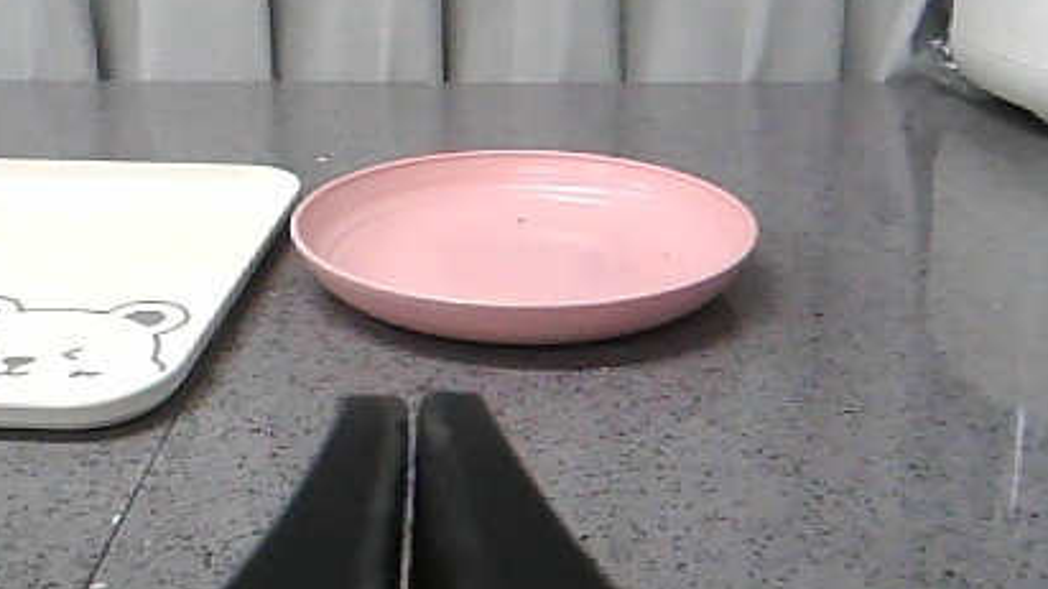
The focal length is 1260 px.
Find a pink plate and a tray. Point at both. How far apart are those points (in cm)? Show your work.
Pink plate: at (493, 248), depth: about 57.4 cm
Tray: at (3, 294), depth: about 53.4 cm
Offset in the image plane: about 21.0 cm
Depth offset = 57.4 - 53.4 = 4.0 cm
Total distance = sqrt(offset in the image plane^2 + depth offset^2) = sqrt(21.0^2 + 4.0^2) = 21.4 cm
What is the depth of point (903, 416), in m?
0.434
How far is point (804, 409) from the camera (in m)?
0.439
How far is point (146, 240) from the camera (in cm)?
58.8
